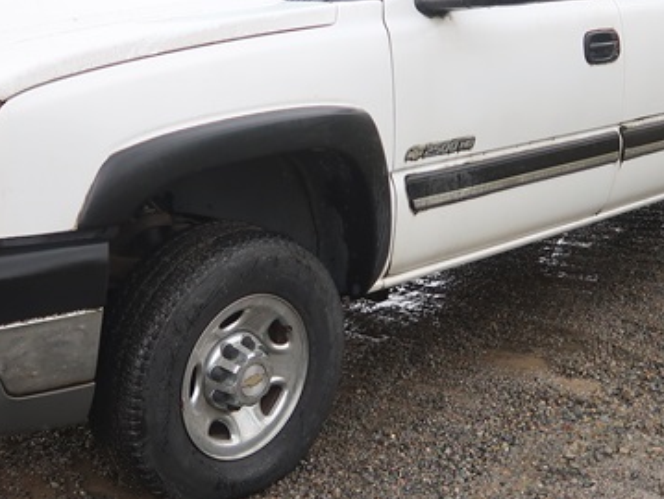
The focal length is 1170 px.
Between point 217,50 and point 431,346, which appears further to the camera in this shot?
point 431,346

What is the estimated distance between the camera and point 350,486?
350 centimetres

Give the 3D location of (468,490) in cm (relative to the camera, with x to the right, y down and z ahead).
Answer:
(39, 69, 351)

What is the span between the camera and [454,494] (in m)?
3.49

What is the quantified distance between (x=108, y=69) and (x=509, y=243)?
5.92 ft

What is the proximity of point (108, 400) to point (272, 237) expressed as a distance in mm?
634

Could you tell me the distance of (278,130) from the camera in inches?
122

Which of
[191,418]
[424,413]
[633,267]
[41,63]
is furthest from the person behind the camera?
[633,267]

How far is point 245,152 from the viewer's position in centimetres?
303

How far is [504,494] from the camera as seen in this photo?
11.5ft

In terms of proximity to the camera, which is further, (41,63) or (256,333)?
(256,333)

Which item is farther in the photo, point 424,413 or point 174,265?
point 424,413

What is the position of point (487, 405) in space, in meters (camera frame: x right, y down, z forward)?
(0.52, 0.53, 4.11)

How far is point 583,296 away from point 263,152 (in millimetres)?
2620

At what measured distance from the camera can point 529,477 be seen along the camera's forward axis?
3613 millimetres

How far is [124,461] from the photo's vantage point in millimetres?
3055

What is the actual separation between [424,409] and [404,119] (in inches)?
43.2

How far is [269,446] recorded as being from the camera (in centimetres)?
337

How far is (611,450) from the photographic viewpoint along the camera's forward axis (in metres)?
3.82

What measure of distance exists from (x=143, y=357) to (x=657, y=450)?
1.77 meters

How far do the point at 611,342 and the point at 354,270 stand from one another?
1537 mm

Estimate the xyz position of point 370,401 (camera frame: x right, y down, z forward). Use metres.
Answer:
(0.13, 0.52, 4.10)

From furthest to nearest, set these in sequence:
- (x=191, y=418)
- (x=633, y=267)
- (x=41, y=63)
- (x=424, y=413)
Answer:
(x=633, y=267), (x=424, y=413), (x=191, y=418), (x=41, y=63)
